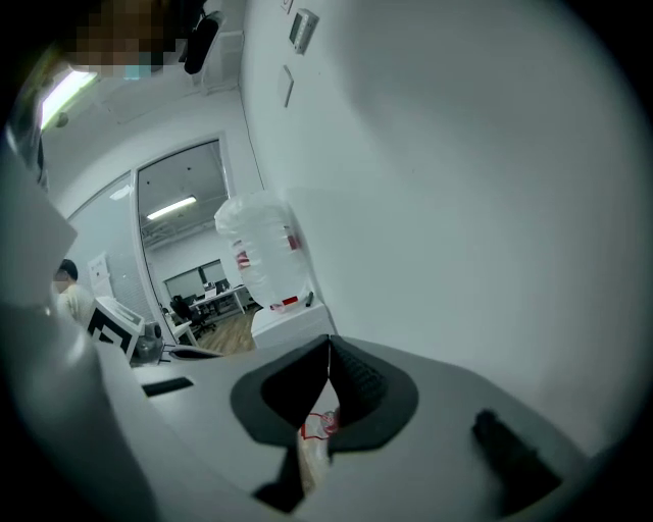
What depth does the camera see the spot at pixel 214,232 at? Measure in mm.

3877 millimetres.

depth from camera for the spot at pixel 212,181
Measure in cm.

299.9 centimetres.

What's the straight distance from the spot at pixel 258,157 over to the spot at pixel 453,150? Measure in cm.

114.5 centimetres.

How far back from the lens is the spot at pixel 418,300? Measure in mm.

172 millimetres.

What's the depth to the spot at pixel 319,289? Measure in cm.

58.0 centimetres.

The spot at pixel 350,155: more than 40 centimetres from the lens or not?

No.

